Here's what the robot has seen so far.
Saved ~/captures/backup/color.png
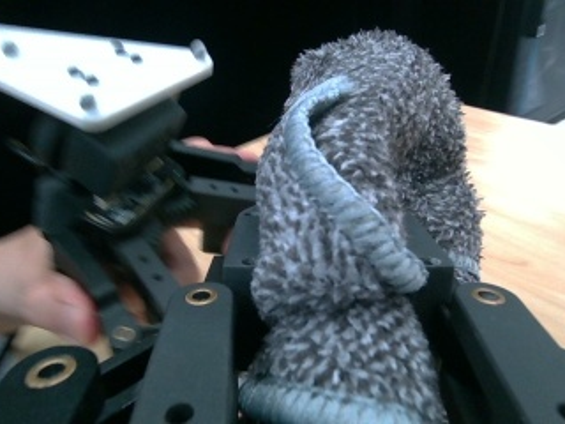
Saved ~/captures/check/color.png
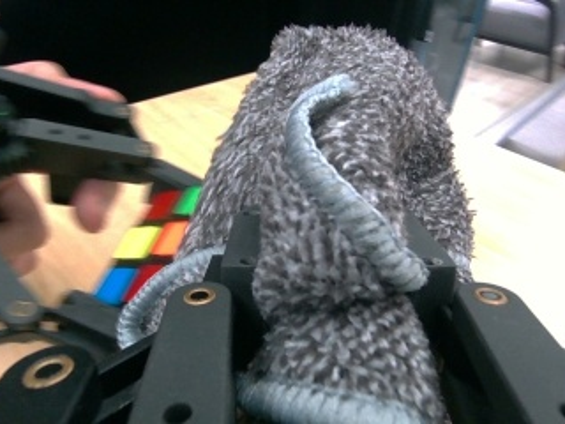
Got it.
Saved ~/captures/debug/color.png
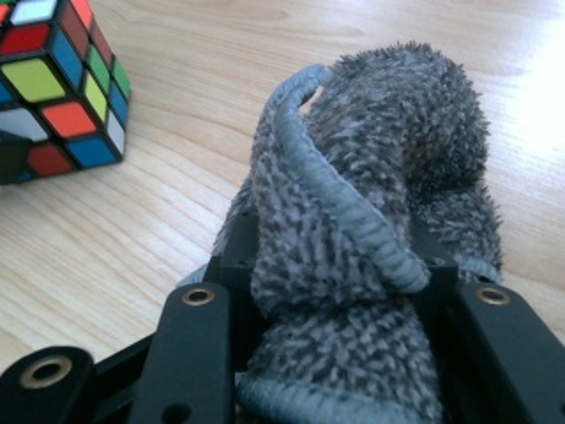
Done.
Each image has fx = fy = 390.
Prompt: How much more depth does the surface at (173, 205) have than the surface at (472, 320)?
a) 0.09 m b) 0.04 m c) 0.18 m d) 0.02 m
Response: a)

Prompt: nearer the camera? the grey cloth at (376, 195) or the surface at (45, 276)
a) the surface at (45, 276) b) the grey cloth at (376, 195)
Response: b)

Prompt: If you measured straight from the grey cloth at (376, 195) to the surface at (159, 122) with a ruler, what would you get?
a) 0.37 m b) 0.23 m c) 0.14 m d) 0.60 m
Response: c)

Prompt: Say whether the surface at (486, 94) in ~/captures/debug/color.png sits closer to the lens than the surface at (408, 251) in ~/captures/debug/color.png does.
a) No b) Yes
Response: a)

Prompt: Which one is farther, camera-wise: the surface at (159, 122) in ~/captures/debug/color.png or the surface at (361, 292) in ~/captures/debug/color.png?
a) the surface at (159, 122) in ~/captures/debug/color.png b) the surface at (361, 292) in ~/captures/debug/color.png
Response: a)

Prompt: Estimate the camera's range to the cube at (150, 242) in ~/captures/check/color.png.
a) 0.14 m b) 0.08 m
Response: a)

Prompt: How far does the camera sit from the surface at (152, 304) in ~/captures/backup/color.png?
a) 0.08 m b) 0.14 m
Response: b)

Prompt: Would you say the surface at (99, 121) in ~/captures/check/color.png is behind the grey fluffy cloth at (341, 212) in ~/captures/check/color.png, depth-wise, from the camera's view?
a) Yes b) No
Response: a)

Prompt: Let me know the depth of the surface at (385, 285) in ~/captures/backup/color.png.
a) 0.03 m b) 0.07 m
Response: b)

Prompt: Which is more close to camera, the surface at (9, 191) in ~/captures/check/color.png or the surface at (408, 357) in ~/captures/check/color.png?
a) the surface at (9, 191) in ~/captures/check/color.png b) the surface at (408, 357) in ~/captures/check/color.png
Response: b)

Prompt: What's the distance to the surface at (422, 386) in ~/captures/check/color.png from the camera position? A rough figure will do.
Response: 0.06 m

